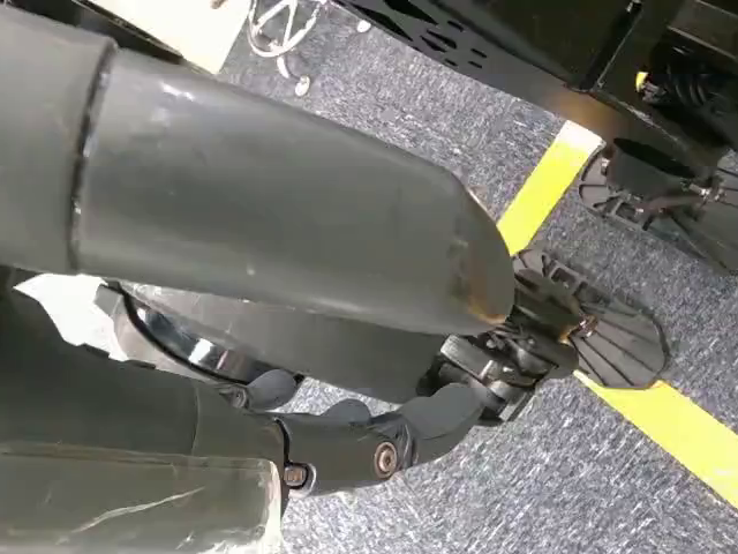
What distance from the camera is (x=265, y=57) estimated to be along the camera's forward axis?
101.1 centimetres

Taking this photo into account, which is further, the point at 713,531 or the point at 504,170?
the point at 504,170

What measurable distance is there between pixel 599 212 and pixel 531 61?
418 millimetres

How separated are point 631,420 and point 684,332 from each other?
0.101 m

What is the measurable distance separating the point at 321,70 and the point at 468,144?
1.206ft

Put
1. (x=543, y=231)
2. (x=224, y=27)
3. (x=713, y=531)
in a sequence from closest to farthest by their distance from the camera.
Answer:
(x=713, y=531), (x=543, y=231), (x=224, y=27)

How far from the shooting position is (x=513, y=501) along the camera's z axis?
557 millimetres

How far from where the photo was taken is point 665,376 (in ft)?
1.633

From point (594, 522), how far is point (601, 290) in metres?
0.238

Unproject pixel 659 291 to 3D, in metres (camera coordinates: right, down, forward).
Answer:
(0.295, 0.015, 0.517)

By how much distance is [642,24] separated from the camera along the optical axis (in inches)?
7.44

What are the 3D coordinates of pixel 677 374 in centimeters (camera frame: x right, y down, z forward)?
(29.9, 9.5, 49.3)

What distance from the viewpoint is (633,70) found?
0.195 metres

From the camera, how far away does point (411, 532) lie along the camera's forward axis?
61.7 centimetres

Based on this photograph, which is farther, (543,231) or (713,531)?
(543,231)

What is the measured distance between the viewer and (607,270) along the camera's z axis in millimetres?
551

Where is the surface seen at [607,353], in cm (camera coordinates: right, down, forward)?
(24.6, 7.9, 52.4)

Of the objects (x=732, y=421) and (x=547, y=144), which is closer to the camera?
(x=732, y=421)

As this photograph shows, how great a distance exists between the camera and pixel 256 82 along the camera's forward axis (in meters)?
1.015

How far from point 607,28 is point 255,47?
37.66 inches

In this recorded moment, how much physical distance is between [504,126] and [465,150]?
5.9 cm

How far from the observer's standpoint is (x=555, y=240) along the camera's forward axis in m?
0.592

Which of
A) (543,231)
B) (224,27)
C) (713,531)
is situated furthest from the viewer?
(224,27)
